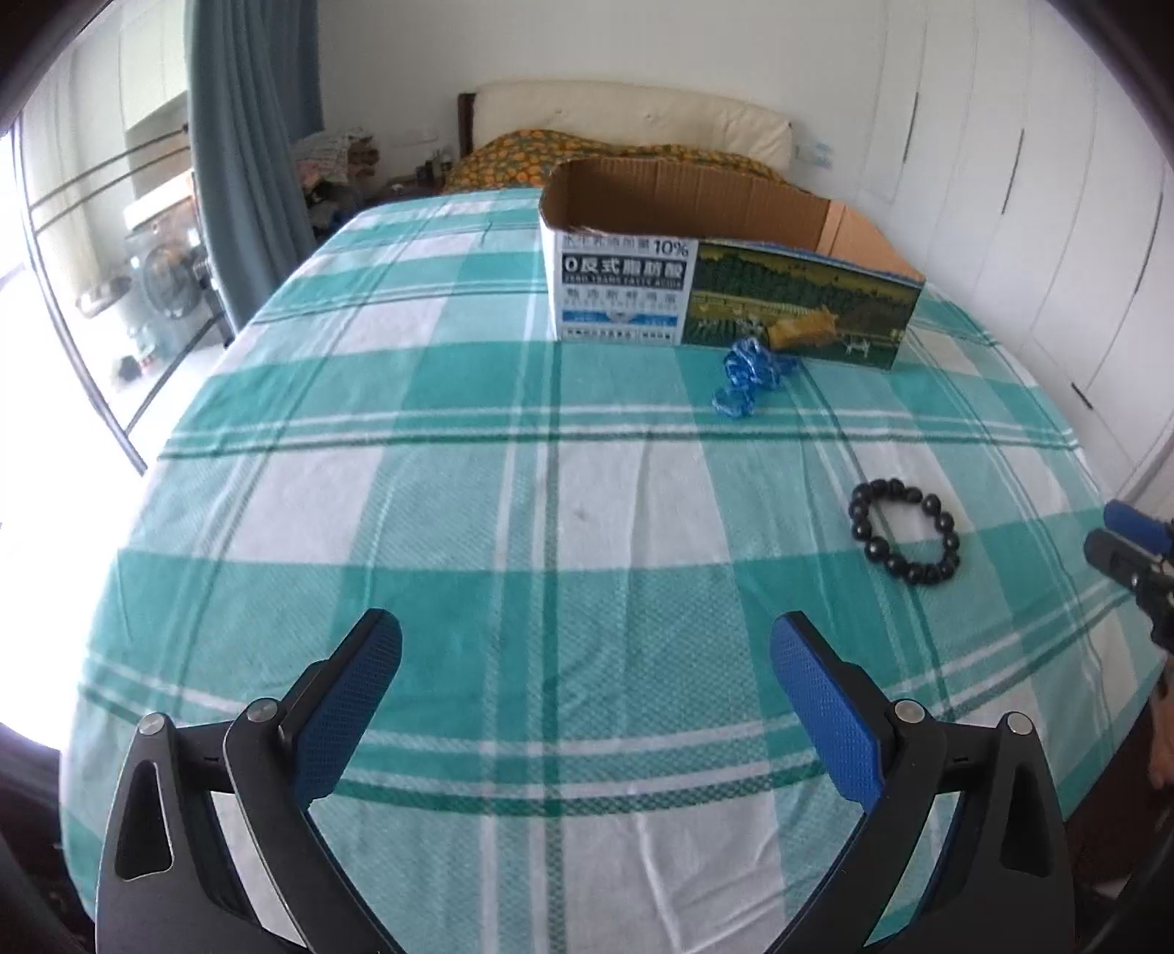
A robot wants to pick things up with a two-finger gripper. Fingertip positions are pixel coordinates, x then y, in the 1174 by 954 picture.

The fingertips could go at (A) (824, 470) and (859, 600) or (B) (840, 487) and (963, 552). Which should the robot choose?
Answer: B

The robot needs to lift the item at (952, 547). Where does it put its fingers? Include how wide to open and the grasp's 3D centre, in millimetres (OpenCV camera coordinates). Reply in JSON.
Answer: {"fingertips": [[838, 503], [964, 561]], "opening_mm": 90, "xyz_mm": [172, 25, 195]}

